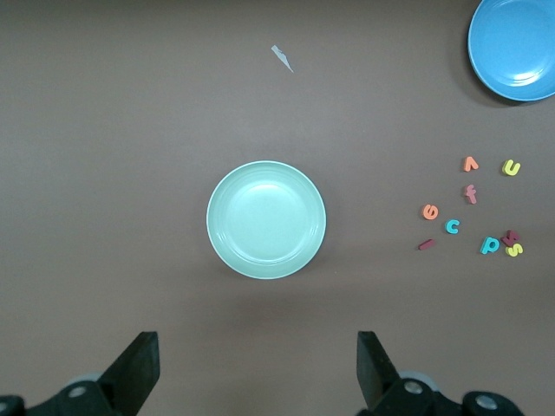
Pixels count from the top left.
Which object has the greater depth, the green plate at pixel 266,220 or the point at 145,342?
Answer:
the green plate at pixel 266,220
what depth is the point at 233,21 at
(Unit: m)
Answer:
around 0.553 meters
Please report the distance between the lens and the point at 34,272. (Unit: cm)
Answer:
around 58.5 centimeters
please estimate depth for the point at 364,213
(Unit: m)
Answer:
around 0.582 meters
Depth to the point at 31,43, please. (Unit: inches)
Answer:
around 21.8 inches
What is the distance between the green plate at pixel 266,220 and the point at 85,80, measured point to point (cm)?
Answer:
around 38.5 centimeters
